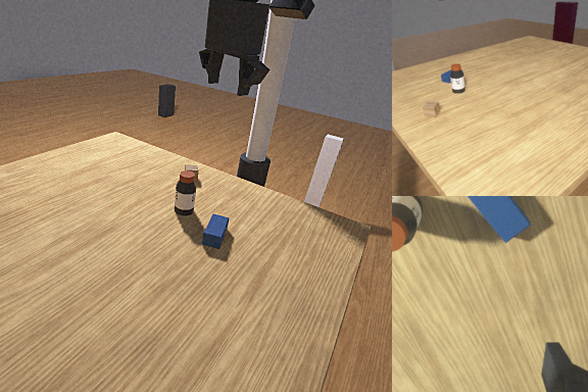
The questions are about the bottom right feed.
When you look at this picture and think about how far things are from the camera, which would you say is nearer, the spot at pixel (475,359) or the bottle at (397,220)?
bottle at (397,220)

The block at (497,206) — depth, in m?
0.356

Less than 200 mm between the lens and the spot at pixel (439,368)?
nope

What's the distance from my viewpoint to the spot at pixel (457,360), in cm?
49.5

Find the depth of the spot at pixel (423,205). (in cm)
37.8

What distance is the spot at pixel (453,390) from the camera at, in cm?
52.6

